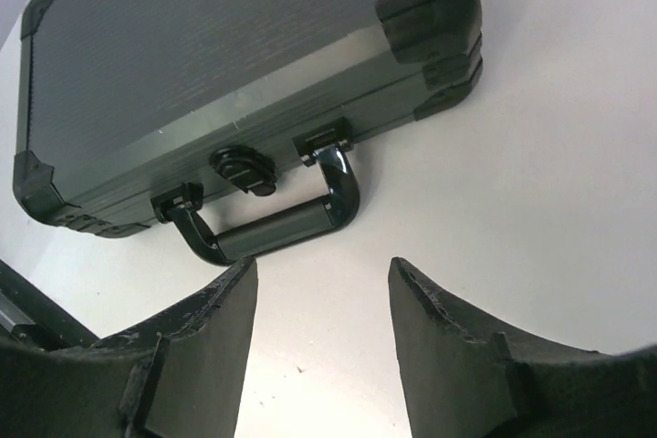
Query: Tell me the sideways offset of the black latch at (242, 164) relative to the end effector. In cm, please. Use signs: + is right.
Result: -5.1
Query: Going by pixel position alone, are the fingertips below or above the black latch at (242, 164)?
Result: below
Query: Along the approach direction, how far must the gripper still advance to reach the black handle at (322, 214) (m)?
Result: 0.090
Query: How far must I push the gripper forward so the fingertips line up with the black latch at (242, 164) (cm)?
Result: 10.1
